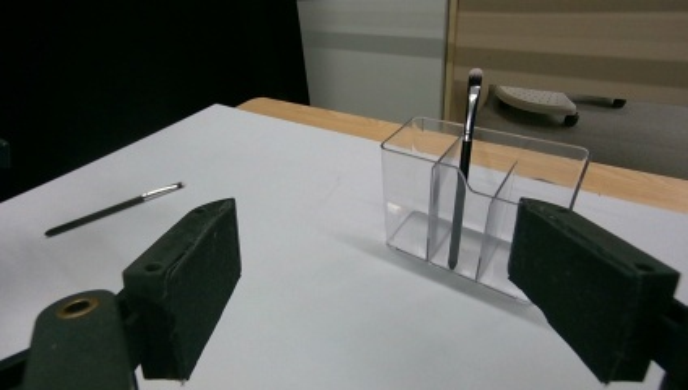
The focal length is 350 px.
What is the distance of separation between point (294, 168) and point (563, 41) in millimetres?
1178

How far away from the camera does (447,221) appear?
0.847ft

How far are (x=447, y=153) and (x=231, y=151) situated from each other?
1.100 feet

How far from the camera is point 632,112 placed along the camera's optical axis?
1.687 metres

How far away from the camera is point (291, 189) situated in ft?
1.331

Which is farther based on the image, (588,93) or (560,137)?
(560,137)

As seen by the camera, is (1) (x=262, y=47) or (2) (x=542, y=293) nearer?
(2) (x=542, y=293)

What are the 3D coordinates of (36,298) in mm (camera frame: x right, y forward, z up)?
(-270, 308, -91)

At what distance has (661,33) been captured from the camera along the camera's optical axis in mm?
1021

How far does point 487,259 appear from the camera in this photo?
25.5cm

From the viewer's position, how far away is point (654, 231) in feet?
0.971

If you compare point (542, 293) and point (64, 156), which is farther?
point (64, 156)

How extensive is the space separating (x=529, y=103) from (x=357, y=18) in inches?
35.66

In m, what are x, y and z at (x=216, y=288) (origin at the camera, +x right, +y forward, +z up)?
(-0.029, 0.082, -0.022)

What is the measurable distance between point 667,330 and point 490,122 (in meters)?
1.879

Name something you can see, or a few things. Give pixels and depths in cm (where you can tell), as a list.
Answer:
- black makeup brush [463, 177]: 22.9 cm
- clear plastic organizer [484, 208]

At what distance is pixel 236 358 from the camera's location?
0.800ft

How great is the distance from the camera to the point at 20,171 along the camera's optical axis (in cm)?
107.9
